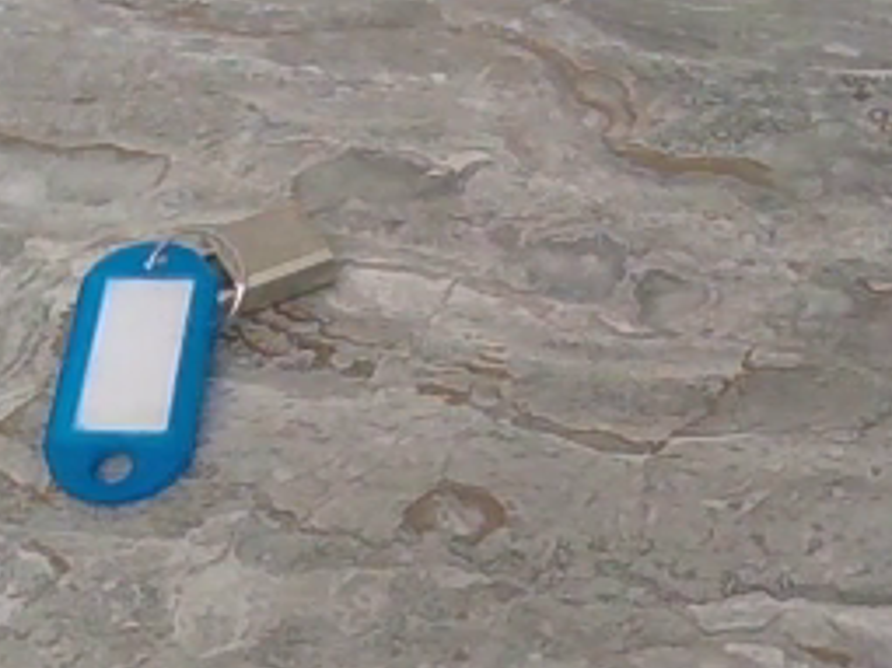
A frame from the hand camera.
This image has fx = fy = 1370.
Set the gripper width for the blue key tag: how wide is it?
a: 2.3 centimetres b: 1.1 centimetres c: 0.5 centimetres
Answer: a
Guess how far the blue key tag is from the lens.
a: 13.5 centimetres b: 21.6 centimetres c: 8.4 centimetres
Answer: b
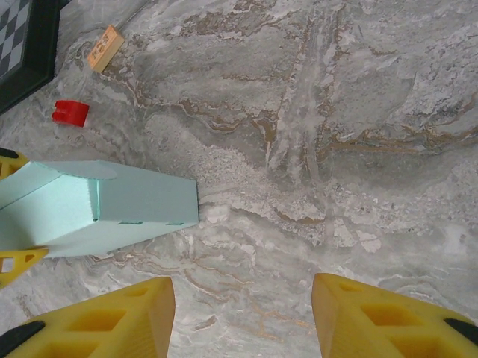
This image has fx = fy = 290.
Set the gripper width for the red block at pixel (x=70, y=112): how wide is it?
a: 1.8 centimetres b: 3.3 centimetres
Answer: b
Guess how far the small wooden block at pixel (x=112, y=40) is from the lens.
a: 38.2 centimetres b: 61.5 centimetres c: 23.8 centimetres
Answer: a
